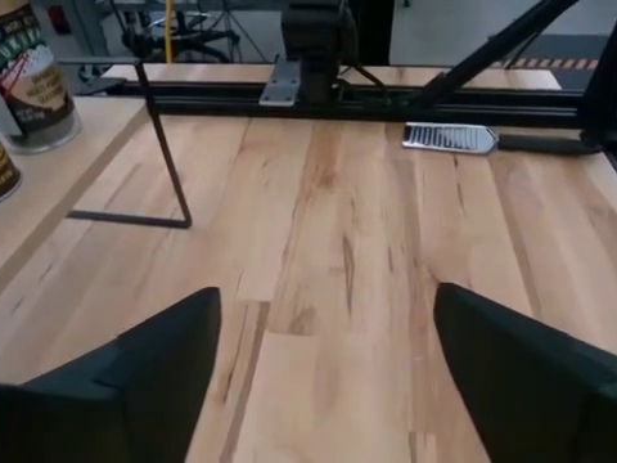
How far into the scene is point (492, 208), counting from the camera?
Roughly 46.1 cm
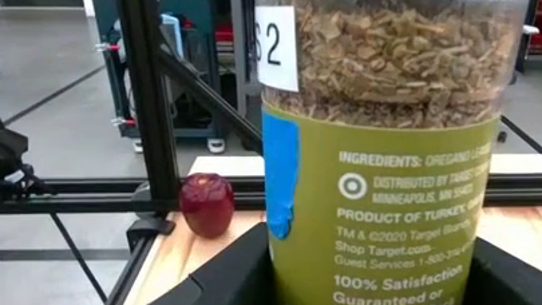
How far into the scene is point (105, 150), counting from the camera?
Roughly 272.8 cm
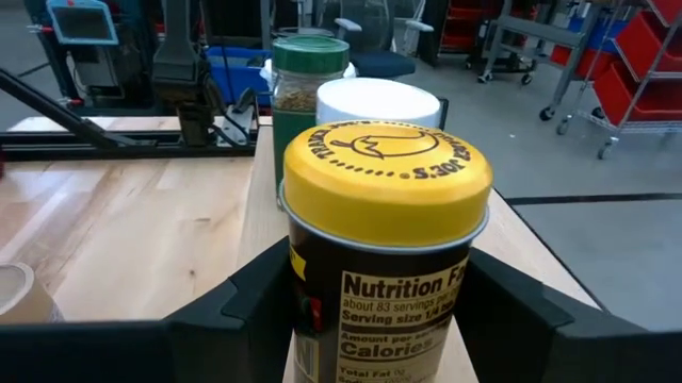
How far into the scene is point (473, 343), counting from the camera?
Roughly 8.7 cm
